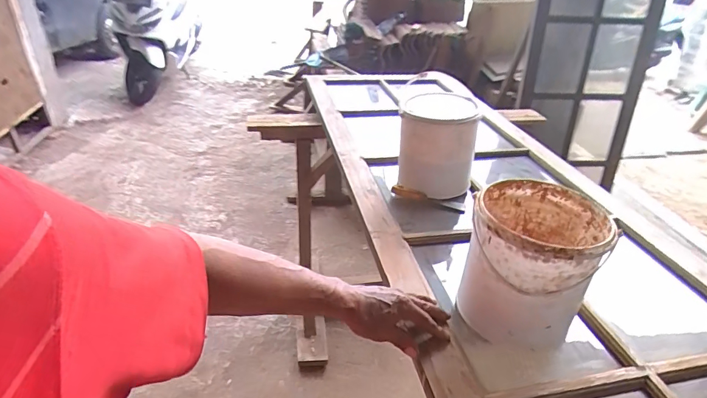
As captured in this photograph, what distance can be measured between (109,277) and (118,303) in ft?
0.067

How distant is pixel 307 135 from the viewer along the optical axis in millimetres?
1388

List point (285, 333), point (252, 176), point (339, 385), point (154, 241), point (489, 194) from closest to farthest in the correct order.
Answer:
1. point (154, 241)
2. point (489, 194)
3. point (339, 385)
4. point (285, 333)
5. point (252, 176)

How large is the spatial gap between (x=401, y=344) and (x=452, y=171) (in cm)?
46.5

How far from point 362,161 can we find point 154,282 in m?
0.825

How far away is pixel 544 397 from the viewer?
0.542 meters

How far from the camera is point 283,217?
2336 millimetres

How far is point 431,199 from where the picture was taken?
0.946m

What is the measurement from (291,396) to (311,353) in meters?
0.162

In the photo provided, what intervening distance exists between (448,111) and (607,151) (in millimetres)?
1807

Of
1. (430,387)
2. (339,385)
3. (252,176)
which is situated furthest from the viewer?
(252,176)

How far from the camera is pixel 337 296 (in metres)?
0.528

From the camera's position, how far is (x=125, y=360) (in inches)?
10.94

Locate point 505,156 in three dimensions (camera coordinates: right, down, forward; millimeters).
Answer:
(433, -122, 1193)

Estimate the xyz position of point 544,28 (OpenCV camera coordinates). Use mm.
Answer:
(965, -858, 2110)

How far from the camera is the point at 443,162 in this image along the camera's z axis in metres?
0.913

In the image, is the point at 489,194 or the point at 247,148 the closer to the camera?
the point at 489,194

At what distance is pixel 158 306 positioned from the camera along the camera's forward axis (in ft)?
1.047

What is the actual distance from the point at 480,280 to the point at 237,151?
2.448 metres

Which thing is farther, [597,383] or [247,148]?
[247,148]

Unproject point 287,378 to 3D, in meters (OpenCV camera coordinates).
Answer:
(-0.239, 0.648, 1.512)

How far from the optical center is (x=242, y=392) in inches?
56.98
